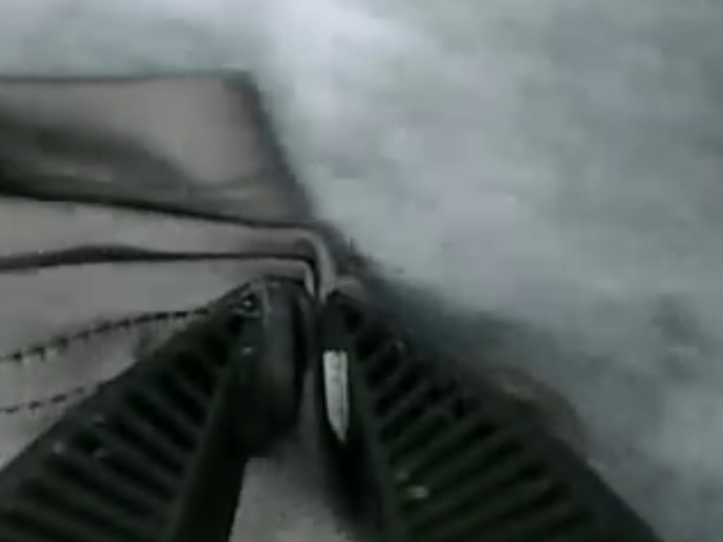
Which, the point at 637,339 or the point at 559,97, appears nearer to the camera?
the point at 559,97

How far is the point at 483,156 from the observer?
0.386 ft

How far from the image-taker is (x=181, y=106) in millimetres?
113

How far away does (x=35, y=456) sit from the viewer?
0.324ft

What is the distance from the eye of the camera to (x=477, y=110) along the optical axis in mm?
114

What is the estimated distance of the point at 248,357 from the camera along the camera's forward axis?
0.117 meters

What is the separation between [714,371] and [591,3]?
5.4cm

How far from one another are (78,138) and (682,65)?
67 millimetres

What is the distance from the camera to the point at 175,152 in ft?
0.380

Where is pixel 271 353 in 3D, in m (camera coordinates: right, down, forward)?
(-0.010, 0.009, 0.122)

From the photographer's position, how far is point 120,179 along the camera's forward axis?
11.9 cm

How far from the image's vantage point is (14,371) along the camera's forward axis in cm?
13.0

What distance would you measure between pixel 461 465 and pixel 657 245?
4.2 centimetres

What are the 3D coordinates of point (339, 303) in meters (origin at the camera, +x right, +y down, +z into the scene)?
(-0.003, 0.004, 0.123)

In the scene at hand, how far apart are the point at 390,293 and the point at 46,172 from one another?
4.3cm

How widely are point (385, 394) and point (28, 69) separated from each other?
0.171 feet

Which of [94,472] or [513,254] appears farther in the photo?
[513,254]

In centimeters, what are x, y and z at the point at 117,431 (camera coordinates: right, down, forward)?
(-2.4, 1.5, 10.3)

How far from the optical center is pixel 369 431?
0.337 feet

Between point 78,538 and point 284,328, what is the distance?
4.0cm
